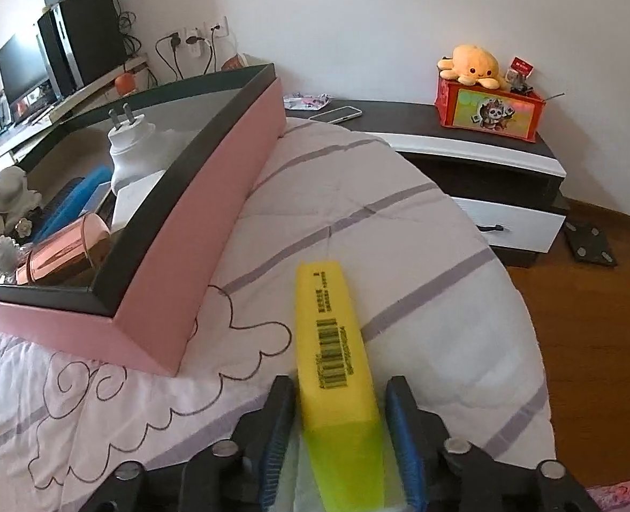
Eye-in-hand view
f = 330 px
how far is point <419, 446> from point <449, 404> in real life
3.9 cm
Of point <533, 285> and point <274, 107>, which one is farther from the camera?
point <533, 285>
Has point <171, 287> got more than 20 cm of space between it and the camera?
no
